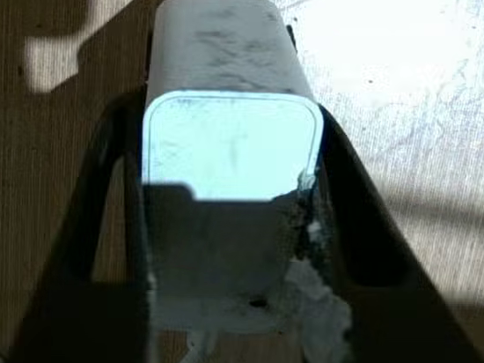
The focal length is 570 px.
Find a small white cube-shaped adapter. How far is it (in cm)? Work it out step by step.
Pixel: (231, 113)
Edge pixels: (143, 159), (314, 168)
Size in pixels = √((314 − 143)² + (168 − 159)²) = 171 px
Physical size ≈ 3.2 cm
Distance = focal length × physical size / size in pixels = 570 × 3.2 / 171 = 10.7 cm
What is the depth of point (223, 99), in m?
0.10
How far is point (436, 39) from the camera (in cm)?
15.4
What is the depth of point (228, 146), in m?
0.11
